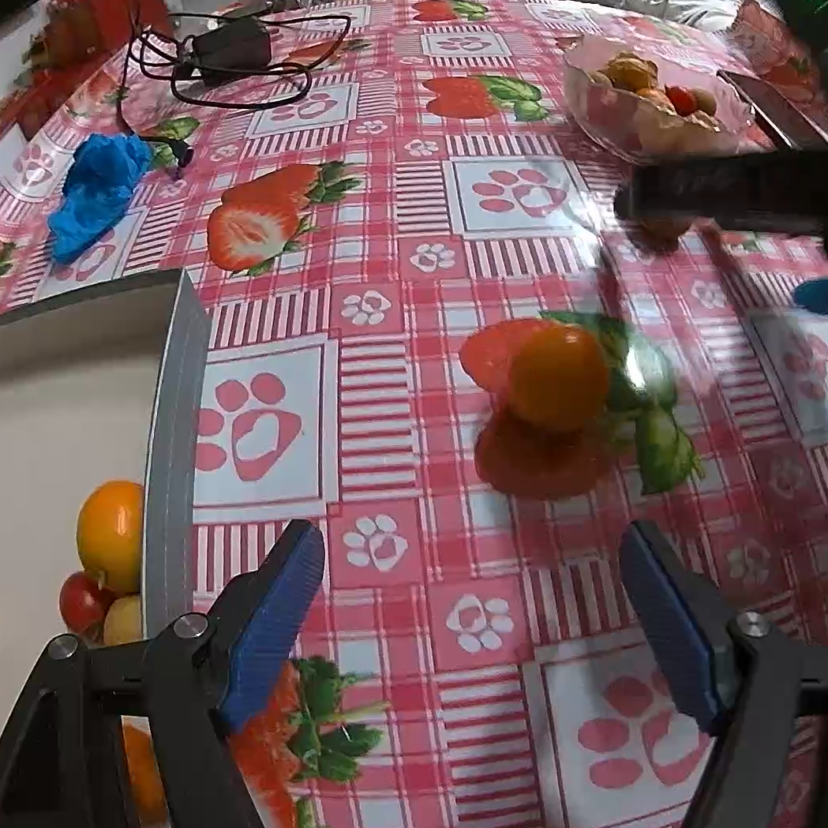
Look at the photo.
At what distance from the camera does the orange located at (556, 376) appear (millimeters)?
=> 144 mm
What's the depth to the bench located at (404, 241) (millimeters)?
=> 210 mm
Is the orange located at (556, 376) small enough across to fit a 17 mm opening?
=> no
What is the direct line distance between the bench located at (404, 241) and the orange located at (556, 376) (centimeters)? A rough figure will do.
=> 11 cm
